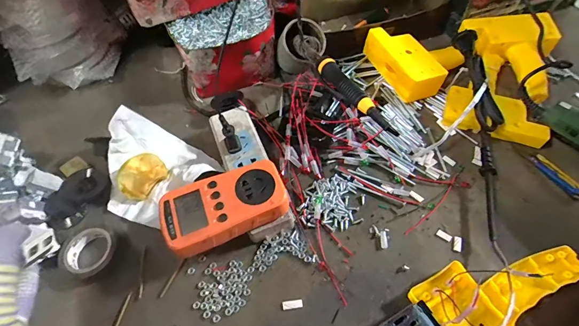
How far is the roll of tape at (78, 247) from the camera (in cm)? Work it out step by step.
Edge pixels: (58, 253), (114, 252)
Actual size ~ 6.3 cm
Size in the image = sqrt((114 - 58)**2 + (253 - 252)**2) = 56 px
Focal length ~ 320 px
Distance = focal length * actual size / size in the image = 320 * 6.3 / 56 = 36.0 cm
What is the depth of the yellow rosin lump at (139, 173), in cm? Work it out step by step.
Edge pixels: (158, 156), (122, 193)
Actual size ~ 6.4 cm
Size in the image = sqrt((158 - 122)**2 + (193 - 156)**2) = 52 px
Distance = focal length * actual size / size in the image = 320 * 6.4 / 52 = 39.4 cm
